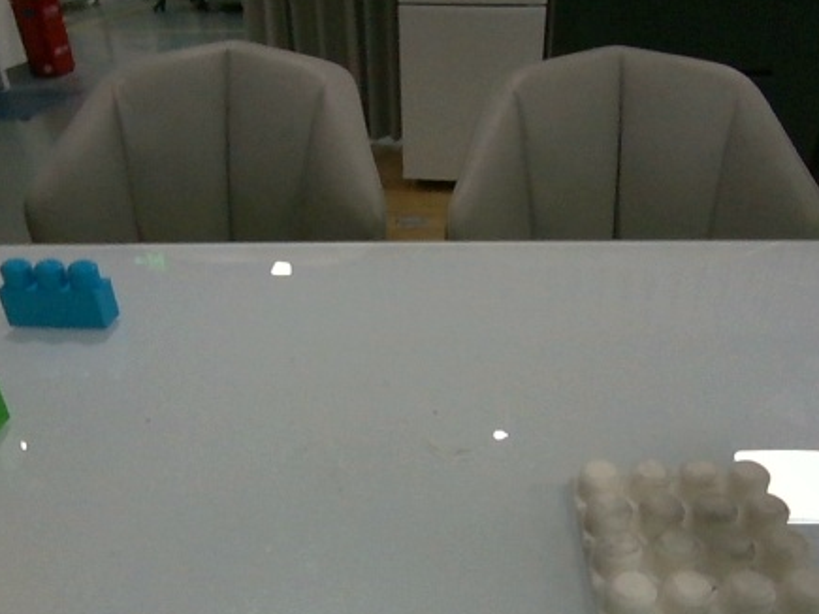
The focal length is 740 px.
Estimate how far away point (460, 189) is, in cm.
96.5
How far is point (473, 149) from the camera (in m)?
0.969
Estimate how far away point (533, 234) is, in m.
1.013
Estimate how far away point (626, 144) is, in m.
1.013
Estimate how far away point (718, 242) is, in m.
0.975
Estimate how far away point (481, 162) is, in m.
0.965
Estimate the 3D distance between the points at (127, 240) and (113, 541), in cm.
62.7
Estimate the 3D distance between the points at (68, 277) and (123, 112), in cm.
43.3
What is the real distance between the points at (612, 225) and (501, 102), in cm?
22.5
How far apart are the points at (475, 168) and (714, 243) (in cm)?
33.2
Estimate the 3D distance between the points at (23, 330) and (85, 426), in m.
0.154
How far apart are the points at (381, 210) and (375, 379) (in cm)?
38.4
